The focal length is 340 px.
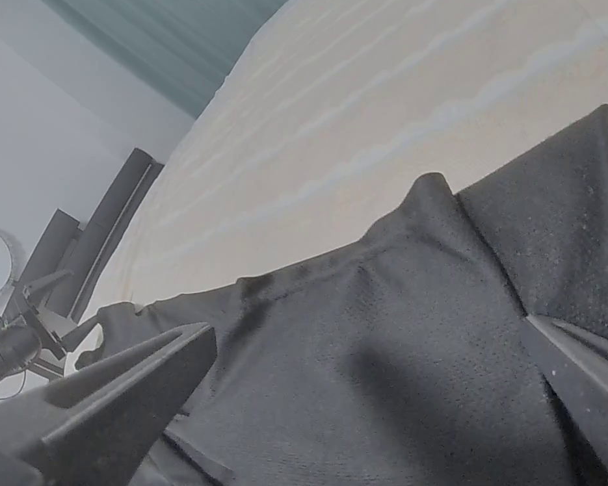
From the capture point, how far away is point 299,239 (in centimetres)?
20.7

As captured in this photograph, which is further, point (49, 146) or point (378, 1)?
point (49, 146)

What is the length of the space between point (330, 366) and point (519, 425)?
7.2cm

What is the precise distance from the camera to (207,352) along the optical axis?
4.06 inches

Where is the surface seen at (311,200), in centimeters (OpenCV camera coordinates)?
(0.5, -2.7, 21.6)

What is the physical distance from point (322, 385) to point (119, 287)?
1.923 ft

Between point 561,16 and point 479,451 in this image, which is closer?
point 479,451

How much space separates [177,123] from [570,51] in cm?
264.7

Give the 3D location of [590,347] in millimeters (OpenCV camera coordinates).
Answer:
(62, 27, 59)

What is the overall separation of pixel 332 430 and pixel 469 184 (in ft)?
0.350

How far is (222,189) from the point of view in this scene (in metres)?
0.383

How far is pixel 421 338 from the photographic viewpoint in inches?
4.24

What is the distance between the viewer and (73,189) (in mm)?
2061

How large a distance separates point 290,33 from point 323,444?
2.212ft

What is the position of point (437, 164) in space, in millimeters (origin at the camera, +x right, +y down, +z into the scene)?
(61, -34, 143)

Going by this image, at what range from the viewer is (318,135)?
0.254m

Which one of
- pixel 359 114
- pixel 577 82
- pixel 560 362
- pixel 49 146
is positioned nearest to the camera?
pixel 560 362

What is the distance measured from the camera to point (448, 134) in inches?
5.72

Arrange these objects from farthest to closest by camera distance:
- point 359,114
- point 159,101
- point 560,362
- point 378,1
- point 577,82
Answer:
point 159,101 > point 378,1 > point 359,114 > point 577,82 > point 560,362

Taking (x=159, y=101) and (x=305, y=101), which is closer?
(x=305, y=101)

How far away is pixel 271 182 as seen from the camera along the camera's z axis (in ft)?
0.931

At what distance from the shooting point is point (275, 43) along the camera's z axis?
65.7cm

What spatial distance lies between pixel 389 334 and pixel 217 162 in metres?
0.411
